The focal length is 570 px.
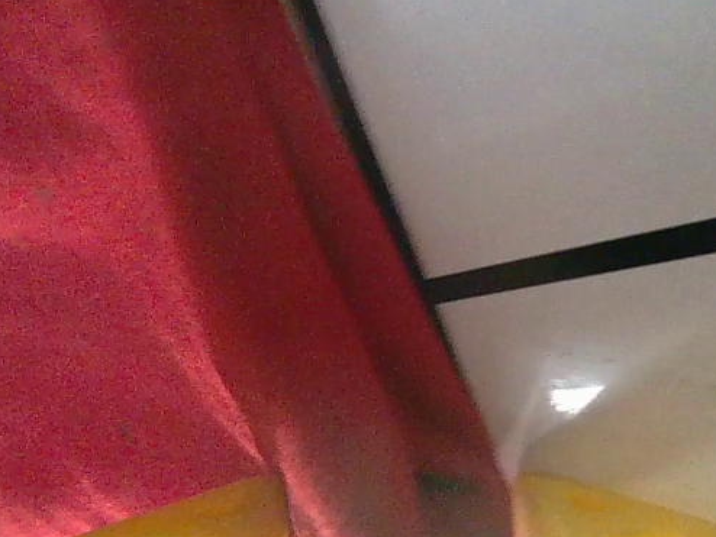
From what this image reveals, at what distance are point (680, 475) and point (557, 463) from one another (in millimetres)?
16

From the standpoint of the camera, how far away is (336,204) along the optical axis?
0.077m

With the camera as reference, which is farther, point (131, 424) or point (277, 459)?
point (131, 424)

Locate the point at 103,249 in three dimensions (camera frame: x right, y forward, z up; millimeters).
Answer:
(-42, 96, 3)

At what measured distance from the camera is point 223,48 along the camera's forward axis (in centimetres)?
7.4

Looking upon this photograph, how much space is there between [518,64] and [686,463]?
0.180 feet

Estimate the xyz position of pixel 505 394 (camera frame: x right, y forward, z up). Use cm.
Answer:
(2.1, 8.1, -1.8)

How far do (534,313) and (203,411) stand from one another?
2.39 inches

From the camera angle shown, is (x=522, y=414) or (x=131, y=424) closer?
(x=522, y=414)

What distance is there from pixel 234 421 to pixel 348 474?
0.88 inches

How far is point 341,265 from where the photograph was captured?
80 millimetres

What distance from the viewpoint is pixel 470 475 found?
85 mm

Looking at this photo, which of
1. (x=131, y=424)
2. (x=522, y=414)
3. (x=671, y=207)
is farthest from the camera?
(x=131, y=424)

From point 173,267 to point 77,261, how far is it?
0.023 m

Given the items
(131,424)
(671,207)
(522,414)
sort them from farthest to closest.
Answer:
(131,424), (522,414), (671,207)

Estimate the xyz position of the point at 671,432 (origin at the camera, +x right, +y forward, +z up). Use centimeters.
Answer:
(4.0, 7.0, -2.1)

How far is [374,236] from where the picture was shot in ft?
0.253

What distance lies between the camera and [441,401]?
0.082 meters

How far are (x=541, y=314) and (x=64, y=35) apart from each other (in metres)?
0.075

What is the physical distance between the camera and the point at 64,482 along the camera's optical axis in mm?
138

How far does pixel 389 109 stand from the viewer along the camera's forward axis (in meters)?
0.074

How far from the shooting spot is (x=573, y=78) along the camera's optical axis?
0.061 metres

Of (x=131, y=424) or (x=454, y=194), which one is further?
(x=131, y=424)
